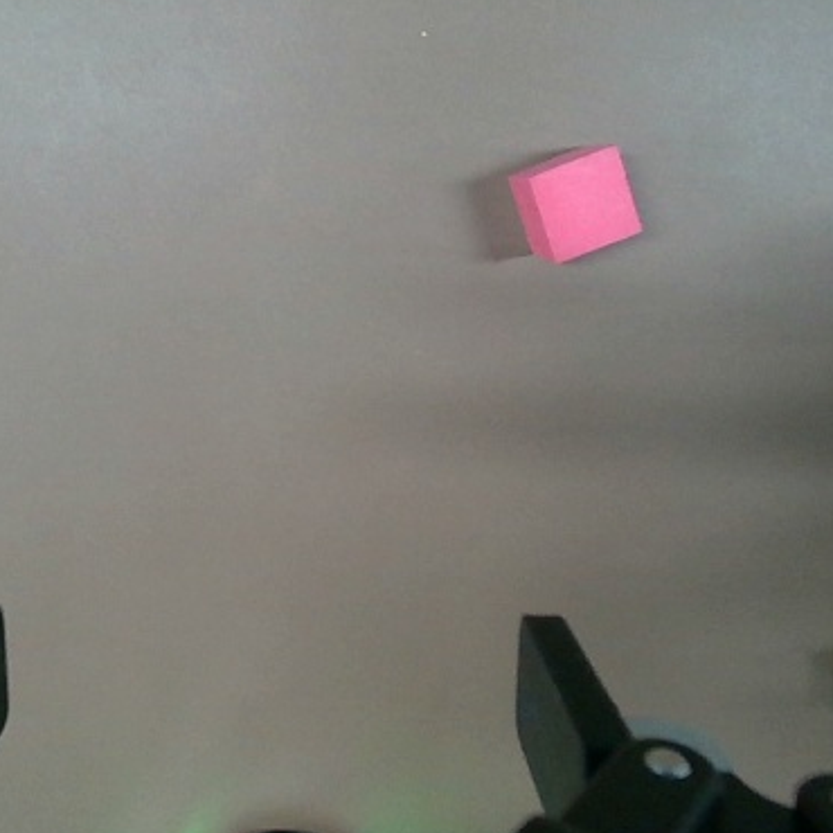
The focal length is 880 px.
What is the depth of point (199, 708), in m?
0.691
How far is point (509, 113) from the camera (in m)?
0.603
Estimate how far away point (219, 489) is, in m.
0.656
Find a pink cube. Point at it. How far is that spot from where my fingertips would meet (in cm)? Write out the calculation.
Where the fingertips would meet: pixel (262, 663), depth ≈ 16.4 cm
Pink cube: pixel (572, 199), depth ≈ 55.6 cm
Ahead = object depth − fingertip depth = 55.6 − 16.4 = 39.2 cm
Right of the fingertips ≈ 17.3 cm
Down from the fingertips ≈ -14.8 cm
Total distance = √(ahead² + right² + down²) = √(39.2² + 17.3² + (-14.8)²) = 45.3 cm
